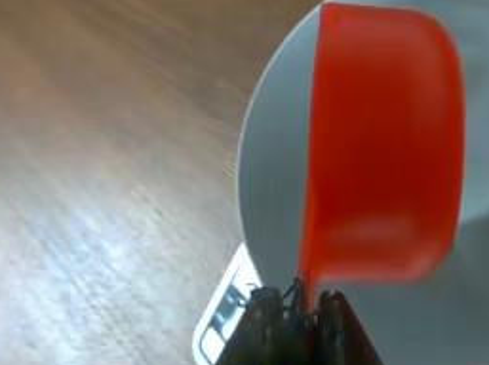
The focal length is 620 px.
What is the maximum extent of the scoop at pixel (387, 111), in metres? 0.048 metres
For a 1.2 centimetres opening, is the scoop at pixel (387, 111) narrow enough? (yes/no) No
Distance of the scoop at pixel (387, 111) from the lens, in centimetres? 10.1 centimetres
